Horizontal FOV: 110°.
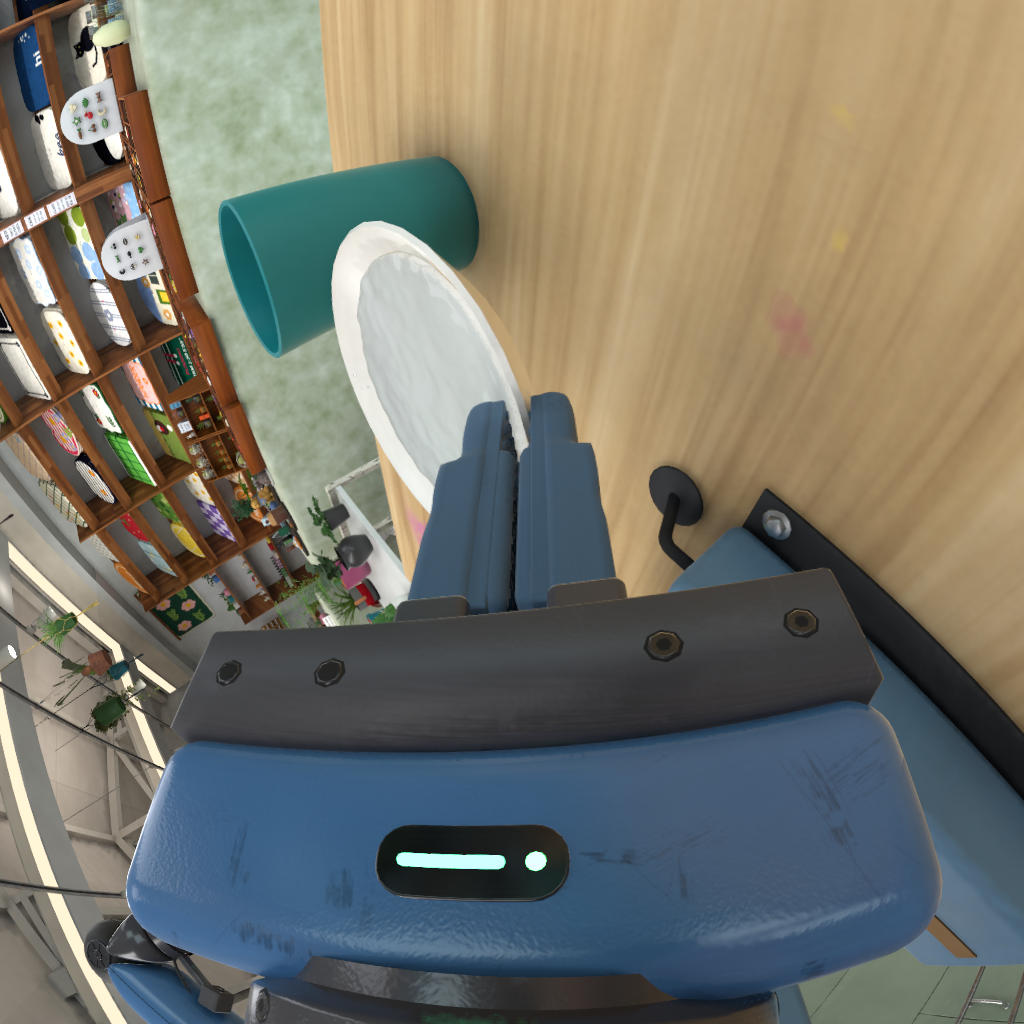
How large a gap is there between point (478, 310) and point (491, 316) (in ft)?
0.04

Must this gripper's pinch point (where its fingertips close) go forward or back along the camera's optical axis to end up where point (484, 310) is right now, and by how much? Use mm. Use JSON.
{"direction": "back", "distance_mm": 20}

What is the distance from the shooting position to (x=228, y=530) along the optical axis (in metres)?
4.88

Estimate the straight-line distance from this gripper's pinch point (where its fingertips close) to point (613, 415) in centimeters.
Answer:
14.2

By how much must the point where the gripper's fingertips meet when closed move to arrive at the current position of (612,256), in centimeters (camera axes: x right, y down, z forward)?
(4.2, -9.6, 6.9)

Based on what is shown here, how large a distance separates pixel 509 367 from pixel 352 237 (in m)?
0.09

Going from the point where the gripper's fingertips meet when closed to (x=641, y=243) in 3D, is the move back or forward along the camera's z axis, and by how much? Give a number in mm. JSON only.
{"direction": "forward", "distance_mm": 53}

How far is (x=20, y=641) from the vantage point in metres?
3.33

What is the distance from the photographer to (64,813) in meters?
3.12

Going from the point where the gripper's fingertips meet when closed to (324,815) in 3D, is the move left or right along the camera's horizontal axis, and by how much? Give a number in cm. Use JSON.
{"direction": "left", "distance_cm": 2.4}

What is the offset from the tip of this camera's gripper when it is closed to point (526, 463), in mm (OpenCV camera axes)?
(-1, 10, -35)

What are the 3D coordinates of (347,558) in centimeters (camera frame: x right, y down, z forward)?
(-57.4, 16.2, 179.3)

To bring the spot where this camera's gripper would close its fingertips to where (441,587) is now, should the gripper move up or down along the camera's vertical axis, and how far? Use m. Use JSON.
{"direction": "down", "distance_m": 0.034}

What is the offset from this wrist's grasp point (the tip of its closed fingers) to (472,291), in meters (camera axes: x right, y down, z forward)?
(-0.015, -0.039, -0.017)

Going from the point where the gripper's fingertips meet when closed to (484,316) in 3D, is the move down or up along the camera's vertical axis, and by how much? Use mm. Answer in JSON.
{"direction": "up", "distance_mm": 28}

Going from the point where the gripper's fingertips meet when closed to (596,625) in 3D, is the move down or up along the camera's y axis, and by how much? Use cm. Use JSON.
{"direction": "down", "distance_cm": 3.5}

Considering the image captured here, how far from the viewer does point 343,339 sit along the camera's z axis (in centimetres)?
21.8

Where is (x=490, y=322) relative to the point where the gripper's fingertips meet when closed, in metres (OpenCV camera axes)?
(-0.010, -0.028, -0.021)

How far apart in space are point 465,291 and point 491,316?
0.040 feet

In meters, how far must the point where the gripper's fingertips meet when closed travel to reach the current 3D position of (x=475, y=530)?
0.06
